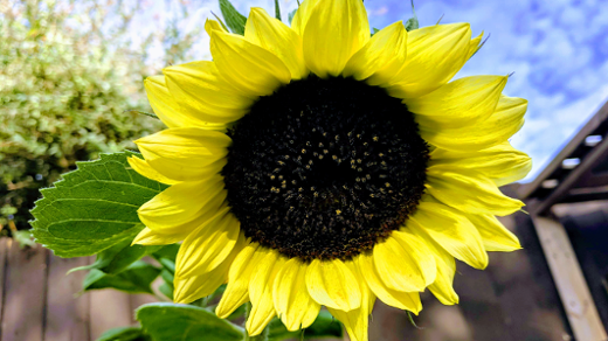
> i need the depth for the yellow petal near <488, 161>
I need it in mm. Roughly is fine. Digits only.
213
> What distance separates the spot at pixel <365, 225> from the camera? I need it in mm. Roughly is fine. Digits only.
227
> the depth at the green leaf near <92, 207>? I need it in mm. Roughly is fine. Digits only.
210
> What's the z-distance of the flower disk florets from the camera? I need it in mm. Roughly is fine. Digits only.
216
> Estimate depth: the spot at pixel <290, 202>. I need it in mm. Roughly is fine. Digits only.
217
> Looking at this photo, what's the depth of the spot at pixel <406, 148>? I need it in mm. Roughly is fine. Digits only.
223
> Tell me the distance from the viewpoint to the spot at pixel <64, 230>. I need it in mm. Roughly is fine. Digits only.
212
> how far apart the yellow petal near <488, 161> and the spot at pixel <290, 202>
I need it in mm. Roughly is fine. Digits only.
95
